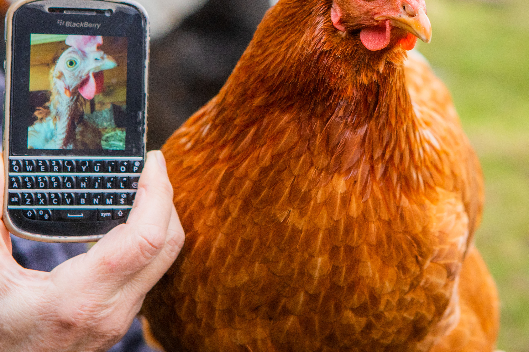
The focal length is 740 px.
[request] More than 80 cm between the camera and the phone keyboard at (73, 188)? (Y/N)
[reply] N
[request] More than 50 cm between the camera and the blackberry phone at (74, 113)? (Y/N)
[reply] N
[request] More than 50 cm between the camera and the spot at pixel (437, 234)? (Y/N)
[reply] N
